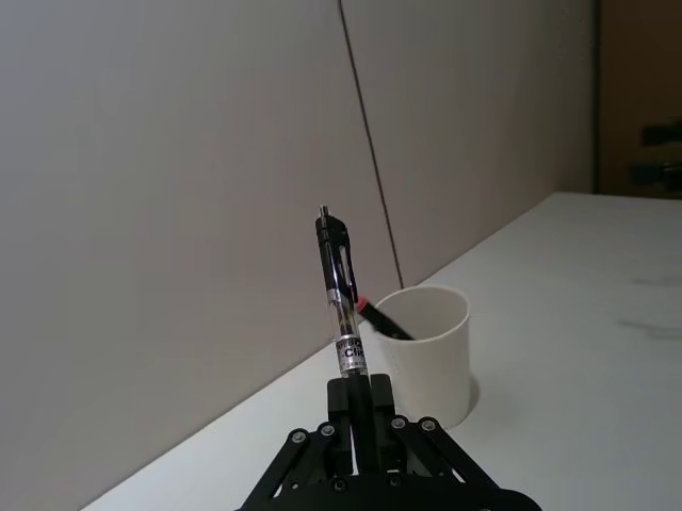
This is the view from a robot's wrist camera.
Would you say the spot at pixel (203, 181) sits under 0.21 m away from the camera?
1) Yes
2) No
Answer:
2
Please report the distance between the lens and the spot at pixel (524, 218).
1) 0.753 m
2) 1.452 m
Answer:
1
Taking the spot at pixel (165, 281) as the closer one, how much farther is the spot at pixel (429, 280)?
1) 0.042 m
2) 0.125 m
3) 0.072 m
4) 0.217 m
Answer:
4
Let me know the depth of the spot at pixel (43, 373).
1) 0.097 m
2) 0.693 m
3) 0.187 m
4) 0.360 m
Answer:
4
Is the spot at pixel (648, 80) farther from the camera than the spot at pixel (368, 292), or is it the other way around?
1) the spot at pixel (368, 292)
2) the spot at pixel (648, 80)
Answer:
2
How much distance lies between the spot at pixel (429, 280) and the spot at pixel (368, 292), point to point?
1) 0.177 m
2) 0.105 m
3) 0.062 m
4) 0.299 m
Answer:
2
